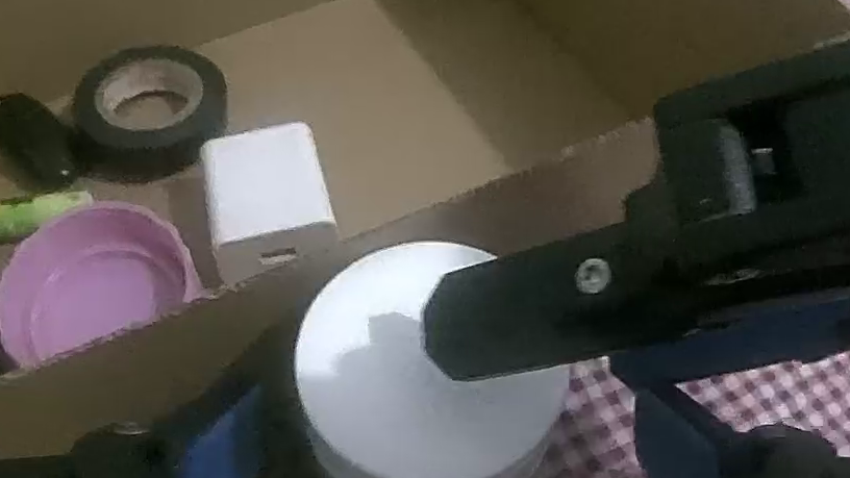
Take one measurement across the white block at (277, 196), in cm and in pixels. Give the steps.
Actual size ≈ 4.0 cm
Opposite edges: (206, 215), (325, 184)
Size in pixels = √((325 - 206)² + (215 - 184)²) = 123 px
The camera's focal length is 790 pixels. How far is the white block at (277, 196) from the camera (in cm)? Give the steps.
Distance = focal length · actual size / size in pixels = 790 · 4.0 / 123 = 25.7 cm
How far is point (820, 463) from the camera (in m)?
0.089
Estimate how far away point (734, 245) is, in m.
0.073
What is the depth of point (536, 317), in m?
0.112
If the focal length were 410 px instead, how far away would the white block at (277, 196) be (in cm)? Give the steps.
Distance = focal length · actual size / size in pixels = 410 · 4.0 / 123 = 13.3 cm
